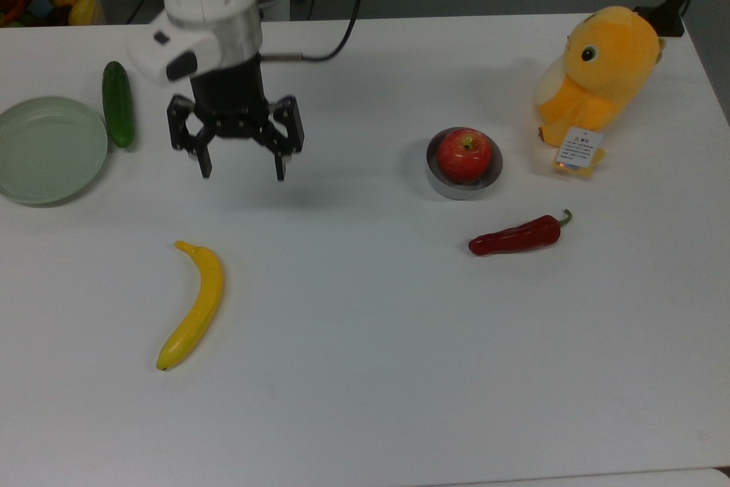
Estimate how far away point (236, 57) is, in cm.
57.2
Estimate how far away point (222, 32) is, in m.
0.549
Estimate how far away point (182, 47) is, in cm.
54.3
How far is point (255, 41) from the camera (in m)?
0.580
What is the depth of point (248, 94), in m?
0.615
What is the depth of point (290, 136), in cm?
66.1
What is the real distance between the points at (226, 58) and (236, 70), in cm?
2.4
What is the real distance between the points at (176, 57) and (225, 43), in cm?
4.8
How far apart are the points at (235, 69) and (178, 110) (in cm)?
9.9
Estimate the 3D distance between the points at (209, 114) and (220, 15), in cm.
13.7
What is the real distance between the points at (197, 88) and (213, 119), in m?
0.049
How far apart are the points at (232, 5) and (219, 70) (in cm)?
7.3
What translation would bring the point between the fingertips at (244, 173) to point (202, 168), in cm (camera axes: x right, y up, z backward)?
-4.9, 0.5, 1.2
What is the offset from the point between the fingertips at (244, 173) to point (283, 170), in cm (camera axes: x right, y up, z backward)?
4.8, 0.1, 2.2
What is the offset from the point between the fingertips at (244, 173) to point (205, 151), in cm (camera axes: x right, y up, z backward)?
-4.5, 2.4, 1.5
